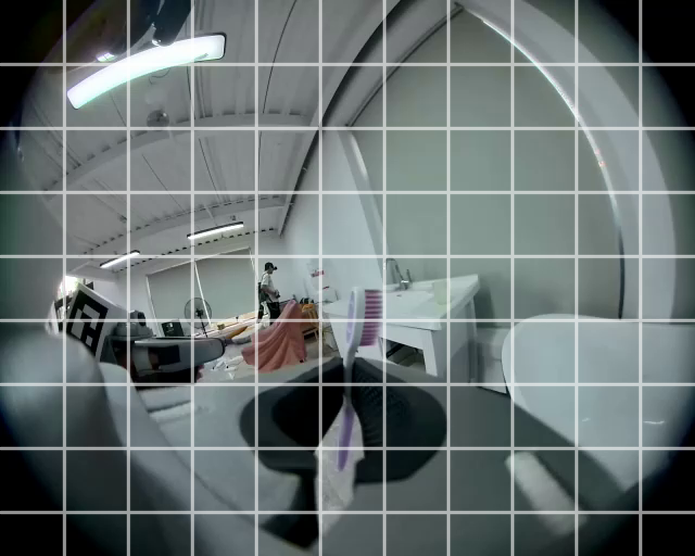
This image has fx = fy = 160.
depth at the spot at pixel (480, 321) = 2.9 feet
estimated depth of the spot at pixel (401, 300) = 3.3 feet
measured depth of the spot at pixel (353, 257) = 5.6 feet
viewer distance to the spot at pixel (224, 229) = 8.6 feet
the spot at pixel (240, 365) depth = 7.3 feet
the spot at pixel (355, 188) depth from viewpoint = 4.6 feet
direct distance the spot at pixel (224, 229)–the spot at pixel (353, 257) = 8.8 feet
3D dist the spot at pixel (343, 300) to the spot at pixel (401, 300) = 1.8 feet
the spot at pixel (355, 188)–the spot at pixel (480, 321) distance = 4.8 feet
